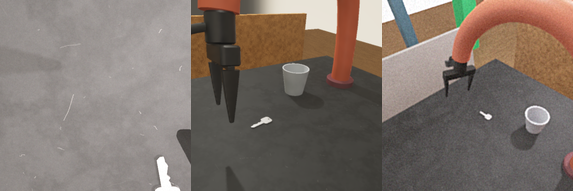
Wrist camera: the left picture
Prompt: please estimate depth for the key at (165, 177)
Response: 20.8 centimetres

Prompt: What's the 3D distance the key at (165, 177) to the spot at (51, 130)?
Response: 11.1 centimetres

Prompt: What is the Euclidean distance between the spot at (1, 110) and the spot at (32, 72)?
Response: 5.2 centimetres

